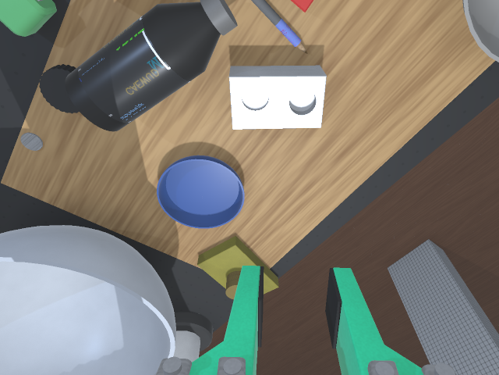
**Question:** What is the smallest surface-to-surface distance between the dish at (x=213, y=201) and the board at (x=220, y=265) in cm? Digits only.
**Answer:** 3.8

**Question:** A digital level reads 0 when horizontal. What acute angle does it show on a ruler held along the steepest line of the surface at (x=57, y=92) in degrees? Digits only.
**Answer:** 0

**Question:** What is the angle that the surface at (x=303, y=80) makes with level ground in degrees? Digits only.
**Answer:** 1

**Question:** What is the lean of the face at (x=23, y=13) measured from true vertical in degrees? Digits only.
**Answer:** 89

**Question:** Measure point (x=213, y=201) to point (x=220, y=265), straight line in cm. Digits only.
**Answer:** 9.5

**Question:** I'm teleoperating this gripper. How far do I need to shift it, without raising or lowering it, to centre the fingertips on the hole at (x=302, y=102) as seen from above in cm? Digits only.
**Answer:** 3.0

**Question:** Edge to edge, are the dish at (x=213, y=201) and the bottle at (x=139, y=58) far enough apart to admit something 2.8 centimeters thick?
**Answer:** yes

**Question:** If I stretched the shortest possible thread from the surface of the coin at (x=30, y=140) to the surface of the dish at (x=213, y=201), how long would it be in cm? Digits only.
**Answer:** 11.9

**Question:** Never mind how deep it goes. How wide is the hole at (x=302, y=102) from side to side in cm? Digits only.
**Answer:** 2.4

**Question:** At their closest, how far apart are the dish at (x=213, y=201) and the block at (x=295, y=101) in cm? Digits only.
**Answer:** 4.6

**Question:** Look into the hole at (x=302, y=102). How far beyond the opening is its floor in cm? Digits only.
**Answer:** 0.8

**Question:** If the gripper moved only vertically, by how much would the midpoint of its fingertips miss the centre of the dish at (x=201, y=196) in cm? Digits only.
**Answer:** 13.0

